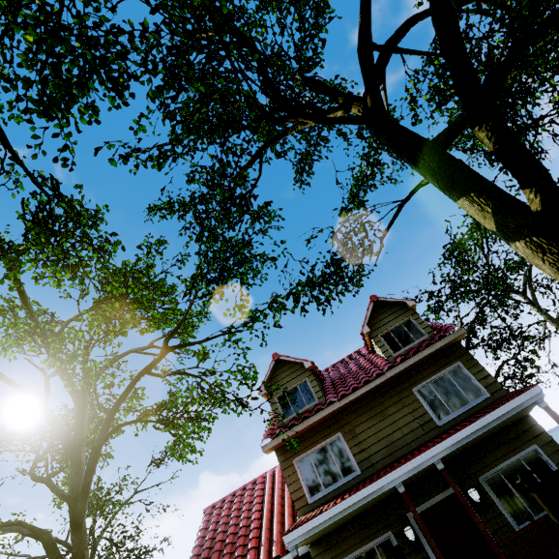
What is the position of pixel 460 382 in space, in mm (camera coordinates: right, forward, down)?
(6370, 10754, 3609)

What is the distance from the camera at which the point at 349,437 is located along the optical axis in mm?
10994

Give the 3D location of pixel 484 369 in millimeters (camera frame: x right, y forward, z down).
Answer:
(7142, 10668, 3150)

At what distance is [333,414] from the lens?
37.8ft

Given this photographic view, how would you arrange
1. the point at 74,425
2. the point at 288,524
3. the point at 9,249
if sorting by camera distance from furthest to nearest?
the point at 74,425, the point at 288,524, the point at 9,249

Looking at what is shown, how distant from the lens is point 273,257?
1206 cm

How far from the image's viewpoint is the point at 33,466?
1043cm

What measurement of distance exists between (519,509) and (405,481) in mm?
3257

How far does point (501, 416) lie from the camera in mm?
8186

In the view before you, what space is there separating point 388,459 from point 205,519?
30.4 feet

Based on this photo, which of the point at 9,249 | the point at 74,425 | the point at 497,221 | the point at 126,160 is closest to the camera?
the point at 497,221

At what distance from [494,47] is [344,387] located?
12280mm

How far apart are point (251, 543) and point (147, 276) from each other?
11503 mm

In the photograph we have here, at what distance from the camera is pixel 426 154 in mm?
4894

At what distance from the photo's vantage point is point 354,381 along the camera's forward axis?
12112 millimetres

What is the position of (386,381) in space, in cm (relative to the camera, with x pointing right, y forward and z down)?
(396, 1140, 377)

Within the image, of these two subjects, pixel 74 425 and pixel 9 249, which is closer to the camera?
pixel 9 249

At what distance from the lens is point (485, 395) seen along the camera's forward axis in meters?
10.3

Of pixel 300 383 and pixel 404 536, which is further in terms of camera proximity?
pixel 300 383

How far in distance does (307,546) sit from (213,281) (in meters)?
9.14

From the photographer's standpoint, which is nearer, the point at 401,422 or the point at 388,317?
the point at 401,422

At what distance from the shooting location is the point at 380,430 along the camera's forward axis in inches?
424

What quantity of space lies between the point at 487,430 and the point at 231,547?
10.0 meters
